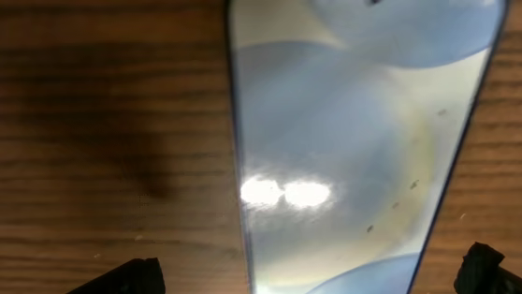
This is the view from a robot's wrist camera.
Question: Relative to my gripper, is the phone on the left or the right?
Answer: Compared with the jaws, the phone is off to the right.

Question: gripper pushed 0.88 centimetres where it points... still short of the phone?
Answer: Yep.

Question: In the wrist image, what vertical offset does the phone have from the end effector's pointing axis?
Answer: According to the wrist camera, the phone sits relative to the claw's center line at 5.9 centimetres up.

